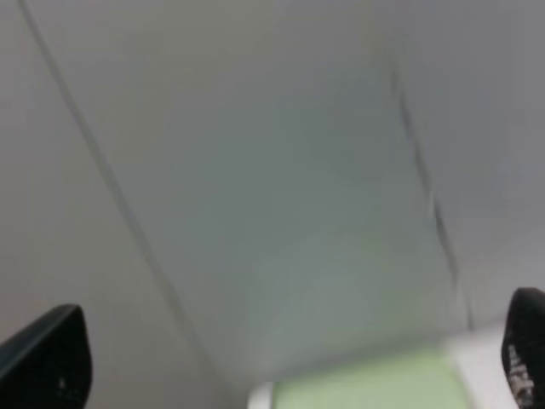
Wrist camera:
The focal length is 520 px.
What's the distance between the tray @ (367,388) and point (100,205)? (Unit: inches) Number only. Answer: 15.8
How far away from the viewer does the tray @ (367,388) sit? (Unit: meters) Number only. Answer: 0.666
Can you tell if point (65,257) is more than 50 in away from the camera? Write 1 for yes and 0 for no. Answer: 0
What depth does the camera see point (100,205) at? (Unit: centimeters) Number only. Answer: 60.6
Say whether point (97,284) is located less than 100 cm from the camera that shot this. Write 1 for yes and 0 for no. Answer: 1
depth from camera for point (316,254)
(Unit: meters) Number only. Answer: 0.632
